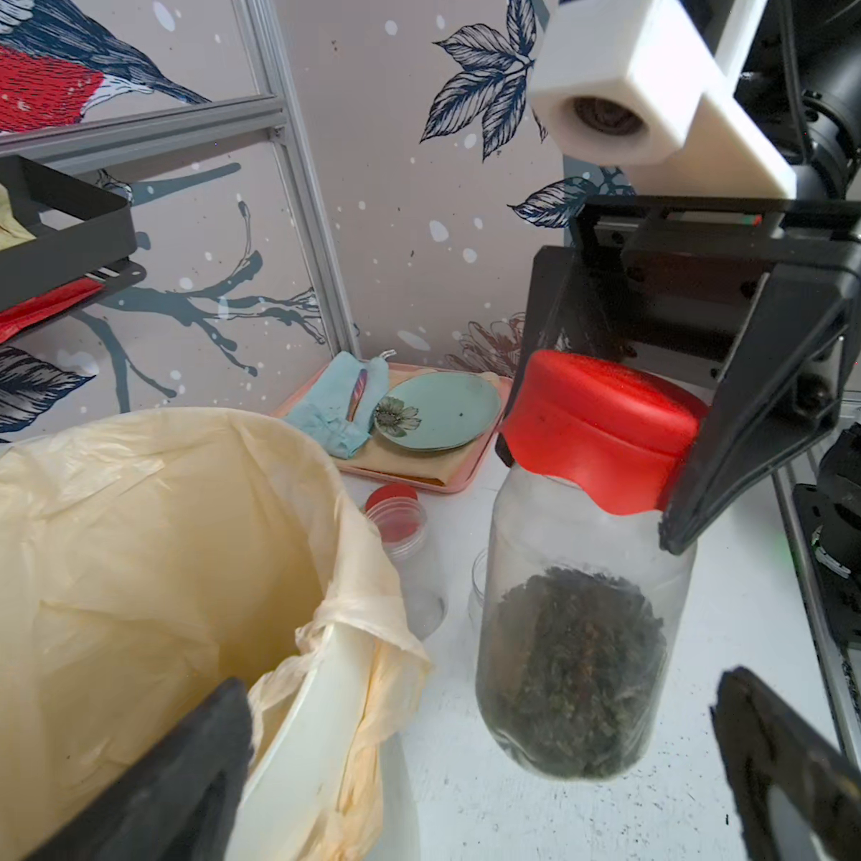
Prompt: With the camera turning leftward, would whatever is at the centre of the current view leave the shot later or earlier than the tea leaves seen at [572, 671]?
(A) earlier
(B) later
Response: B

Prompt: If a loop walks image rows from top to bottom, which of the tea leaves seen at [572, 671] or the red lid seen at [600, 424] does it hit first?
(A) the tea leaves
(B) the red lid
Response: B

